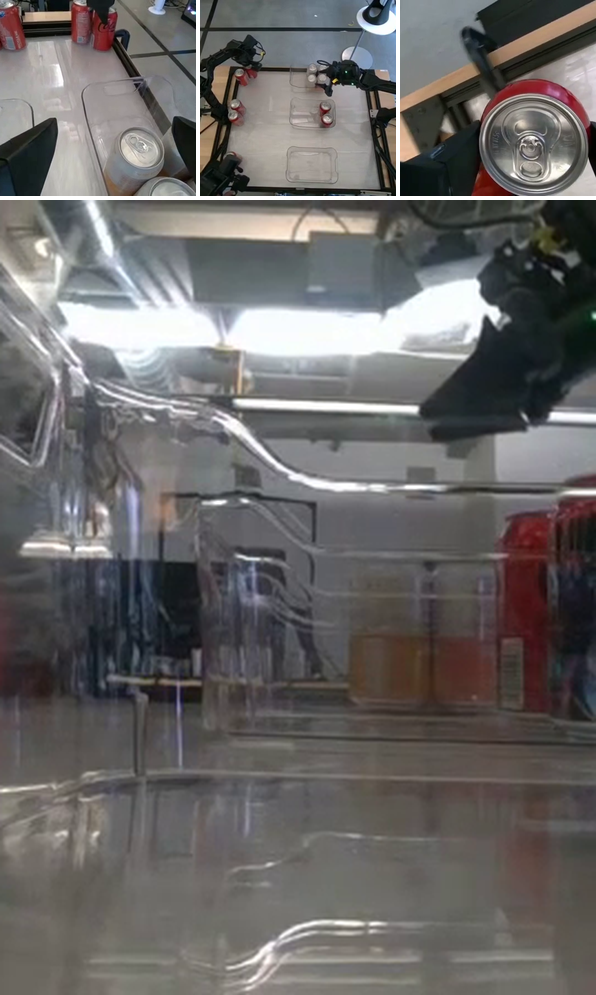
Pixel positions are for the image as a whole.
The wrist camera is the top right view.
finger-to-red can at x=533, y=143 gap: 0.8 in
